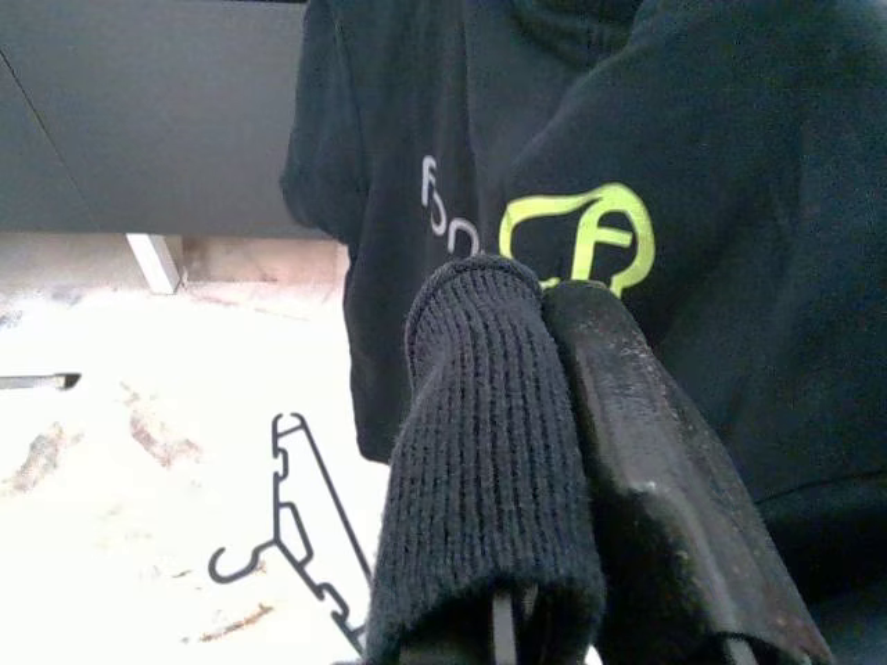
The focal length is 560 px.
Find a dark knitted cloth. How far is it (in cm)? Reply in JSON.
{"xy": [488, 446], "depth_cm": 5.6}
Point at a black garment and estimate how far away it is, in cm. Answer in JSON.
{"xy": [685, 153], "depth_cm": 15.9}
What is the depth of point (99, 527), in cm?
76.1
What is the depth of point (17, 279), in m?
1.021
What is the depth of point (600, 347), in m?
0.070
